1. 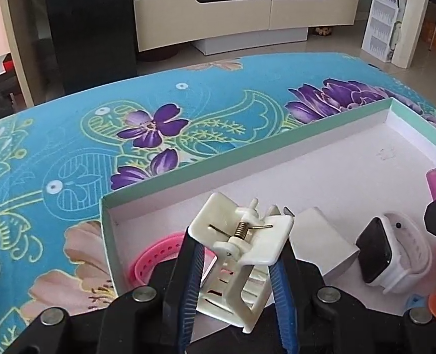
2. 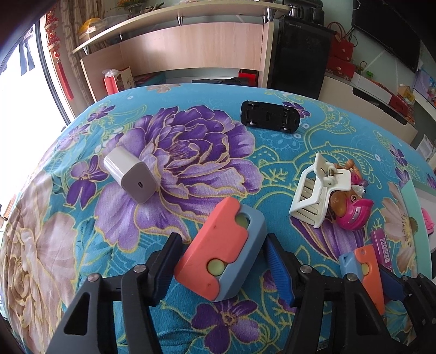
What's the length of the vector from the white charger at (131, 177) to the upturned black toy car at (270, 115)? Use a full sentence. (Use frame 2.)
The segment joining the white charger at (131, 177) and the upturned black toy car at (270, 115) has a length of 16.7 centimeters.
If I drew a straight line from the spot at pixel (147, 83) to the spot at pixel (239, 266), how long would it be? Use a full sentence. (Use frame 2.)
The actual distance between the spot at pixel (147, 83) and the spot at pixel (239, 266) is close to 150.1 centimeters.
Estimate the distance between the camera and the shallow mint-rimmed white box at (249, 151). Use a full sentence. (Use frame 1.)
The shallow mint-rimmed white box at (249, 151) lies at roughly 23.1 centimeters from the camera.
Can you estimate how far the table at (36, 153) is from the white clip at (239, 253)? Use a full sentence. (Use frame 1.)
Measured point to point, the white clip at (239, 253) and the table at (36, 153) are 23.8 centimeters apart.
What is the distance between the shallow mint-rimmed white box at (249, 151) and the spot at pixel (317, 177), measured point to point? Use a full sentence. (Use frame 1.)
A string stretched from the shallow mint-rimmed white box at (249, 151) to the spot at pixel (317, 177) would measure 6.2 centimeters.
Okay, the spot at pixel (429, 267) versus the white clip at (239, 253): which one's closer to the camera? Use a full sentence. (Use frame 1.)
Between the spot at pixel (429, 267) and the white clip at (239, 253), the one closer to the camera is the white clip at (239, 253).
